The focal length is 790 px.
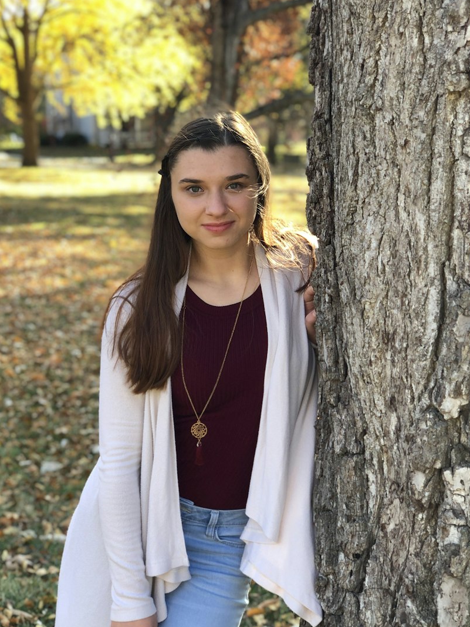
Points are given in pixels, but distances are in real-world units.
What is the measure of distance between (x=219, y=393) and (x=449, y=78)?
3.75ft

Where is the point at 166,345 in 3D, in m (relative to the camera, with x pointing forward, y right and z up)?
(2.30, -0.20, -0.09)

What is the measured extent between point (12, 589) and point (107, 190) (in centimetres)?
1844

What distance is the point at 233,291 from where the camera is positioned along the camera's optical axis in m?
2.45

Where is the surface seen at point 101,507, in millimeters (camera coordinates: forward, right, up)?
(2386, -401, -582)

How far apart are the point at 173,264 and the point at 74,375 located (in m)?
4.60

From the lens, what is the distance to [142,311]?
2.34 m

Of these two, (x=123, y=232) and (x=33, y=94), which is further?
(x=33, y=94)

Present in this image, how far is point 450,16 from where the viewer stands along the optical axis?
159 cm

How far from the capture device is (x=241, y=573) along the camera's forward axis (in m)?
2.46

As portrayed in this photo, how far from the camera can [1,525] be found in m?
4.37

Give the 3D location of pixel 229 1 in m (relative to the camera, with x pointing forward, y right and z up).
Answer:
(7.33, -0.05, 2.94)

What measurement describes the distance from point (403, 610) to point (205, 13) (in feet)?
34.0

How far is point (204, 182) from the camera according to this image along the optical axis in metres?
2.32

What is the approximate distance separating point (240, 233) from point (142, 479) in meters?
0.79

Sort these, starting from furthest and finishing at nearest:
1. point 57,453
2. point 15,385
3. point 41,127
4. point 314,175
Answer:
point 41,127 > point 15,385 > point 57,453 > point 314,175

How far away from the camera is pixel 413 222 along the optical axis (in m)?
1.77

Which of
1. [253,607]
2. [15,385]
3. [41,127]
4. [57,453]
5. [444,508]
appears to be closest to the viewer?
[444,508]

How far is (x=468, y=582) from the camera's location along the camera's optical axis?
5.76 ft

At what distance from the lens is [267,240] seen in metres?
2.45

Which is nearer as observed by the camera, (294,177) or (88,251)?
(88,251)

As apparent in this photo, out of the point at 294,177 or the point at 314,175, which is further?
the point at 294,177

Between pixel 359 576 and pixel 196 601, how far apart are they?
62cm
